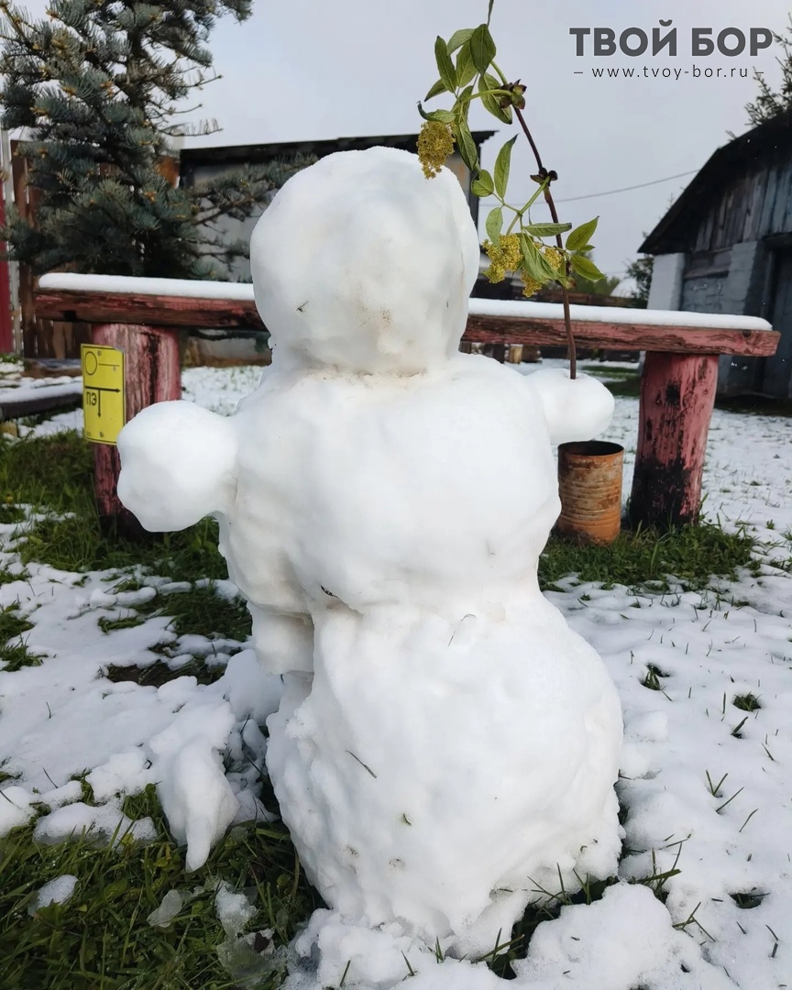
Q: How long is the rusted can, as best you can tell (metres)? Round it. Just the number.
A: 0.2
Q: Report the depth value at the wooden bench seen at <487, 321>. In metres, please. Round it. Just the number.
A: 1.5
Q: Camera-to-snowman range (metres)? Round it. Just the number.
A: 0.8
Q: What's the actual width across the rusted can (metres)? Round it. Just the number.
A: 0.1
